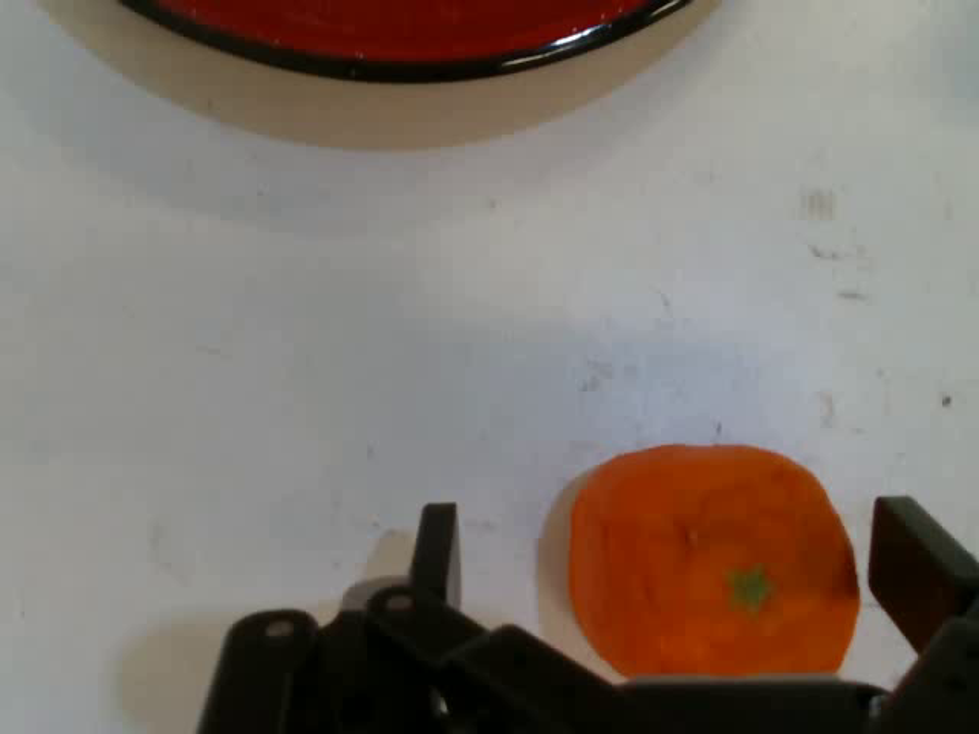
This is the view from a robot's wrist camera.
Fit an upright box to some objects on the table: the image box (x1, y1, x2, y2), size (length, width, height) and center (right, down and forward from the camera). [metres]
orange persimmon: [569, 445, 860, 677]; [0.057, 0.046, 0.047]; [0.047, 0.043, 0.213] m

